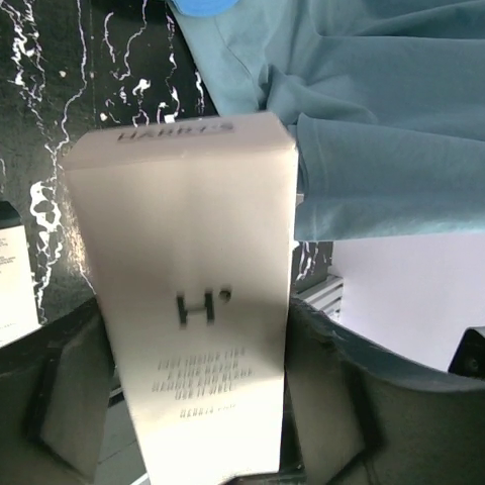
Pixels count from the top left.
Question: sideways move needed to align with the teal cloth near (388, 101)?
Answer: 214mm to the right

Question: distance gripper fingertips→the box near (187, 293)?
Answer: 39mm

